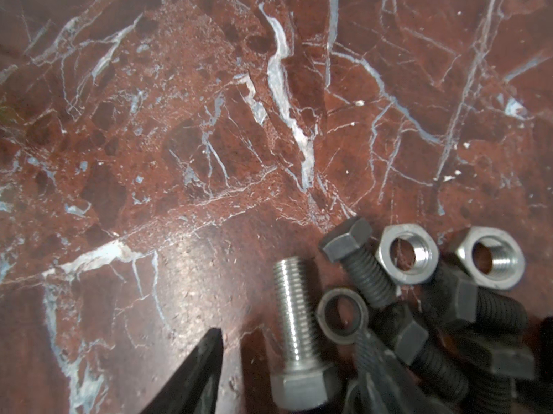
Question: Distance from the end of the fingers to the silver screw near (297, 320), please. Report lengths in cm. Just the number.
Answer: 0.9

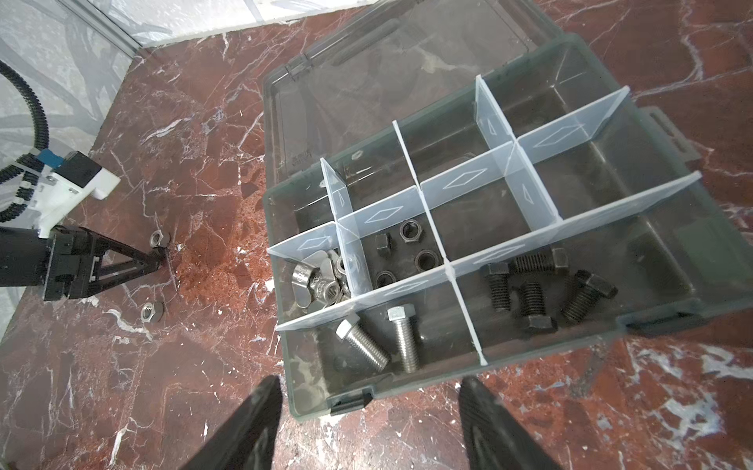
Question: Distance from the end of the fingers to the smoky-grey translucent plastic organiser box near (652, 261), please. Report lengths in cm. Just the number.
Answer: 22.8

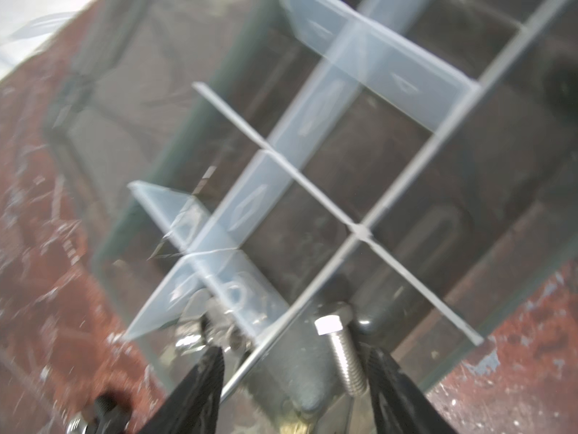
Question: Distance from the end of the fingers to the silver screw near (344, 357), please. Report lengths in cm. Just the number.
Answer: 6.8

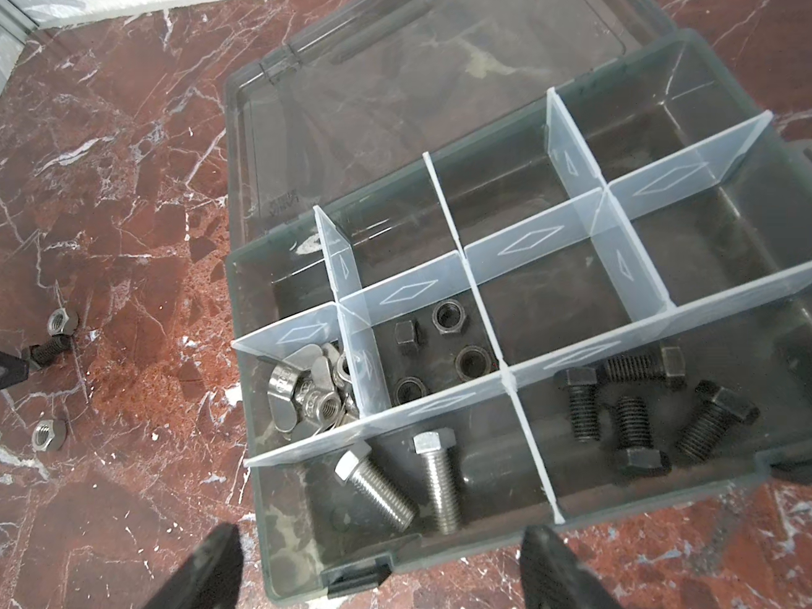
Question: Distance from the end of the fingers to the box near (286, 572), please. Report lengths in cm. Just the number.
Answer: 16.3

